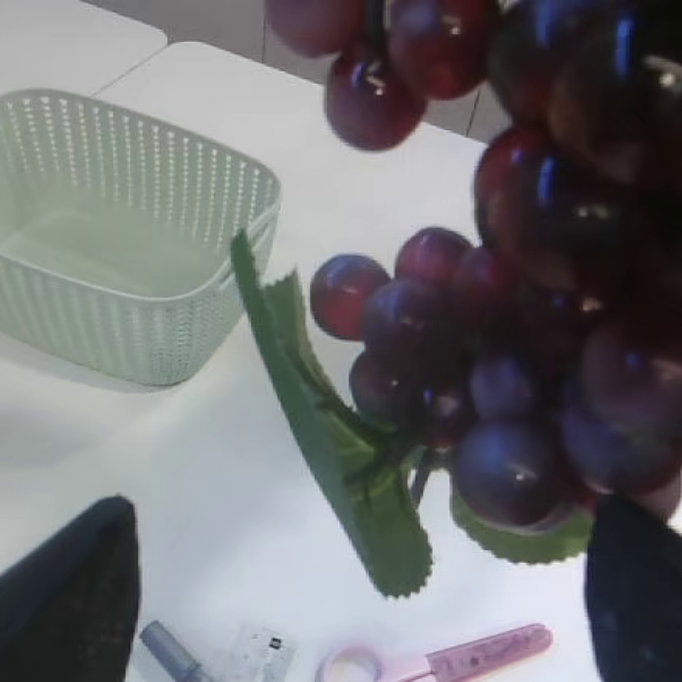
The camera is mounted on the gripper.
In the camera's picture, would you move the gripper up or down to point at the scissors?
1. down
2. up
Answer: 1
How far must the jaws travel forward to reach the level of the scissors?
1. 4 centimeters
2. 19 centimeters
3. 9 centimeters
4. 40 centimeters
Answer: 2
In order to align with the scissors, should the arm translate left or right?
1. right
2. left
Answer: 1
